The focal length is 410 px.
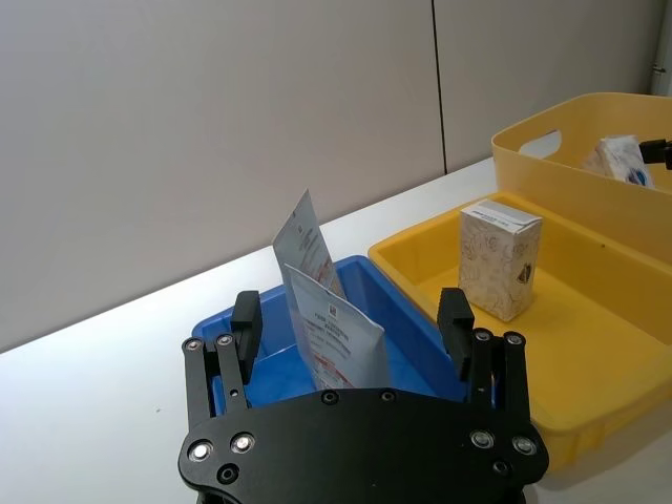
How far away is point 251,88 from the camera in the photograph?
0.49 metres

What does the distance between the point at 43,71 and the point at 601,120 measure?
2.102 feet

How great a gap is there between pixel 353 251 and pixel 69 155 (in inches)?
13.42

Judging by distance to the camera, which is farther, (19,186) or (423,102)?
(423,102)

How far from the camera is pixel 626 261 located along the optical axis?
34.1 cm

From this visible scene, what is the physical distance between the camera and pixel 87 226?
0.48 metres

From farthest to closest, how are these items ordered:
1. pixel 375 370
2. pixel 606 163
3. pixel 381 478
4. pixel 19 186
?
pixel 19 186, pixel 606 163, pixel 375 370, pixel 381 478

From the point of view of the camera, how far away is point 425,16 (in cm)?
54.0

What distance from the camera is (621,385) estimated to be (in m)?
0.25

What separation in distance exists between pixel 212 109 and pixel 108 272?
24.2cm

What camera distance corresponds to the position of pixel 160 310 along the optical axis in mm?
517

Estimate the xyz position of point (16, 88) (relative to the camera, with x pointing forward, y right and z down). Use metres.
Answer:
(0.399, -0.311, -0.161)

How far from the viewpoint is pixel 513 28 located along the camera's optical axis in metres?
0.60

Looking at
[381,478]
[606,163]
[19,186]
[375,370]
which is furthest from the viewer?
[19,186]

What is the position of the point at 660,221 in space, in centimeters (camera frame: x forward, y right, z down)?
(31.8, 25.4, -2.5)

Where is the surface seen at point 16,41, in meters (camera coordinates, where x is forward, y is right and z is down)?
(0.385, -0.299, -0.199)

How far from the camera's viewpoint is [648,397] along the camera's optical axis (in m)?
0.25

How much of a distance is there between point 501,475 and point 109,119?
488 millimetres

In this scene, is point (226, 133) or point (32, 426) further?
point (226, 133)

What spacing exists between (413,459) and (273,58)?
0.49m

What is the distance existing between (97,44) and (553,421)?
508 mm

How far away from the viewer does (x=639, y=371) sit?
0.25m

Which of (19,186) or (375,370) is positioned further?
(19,186)
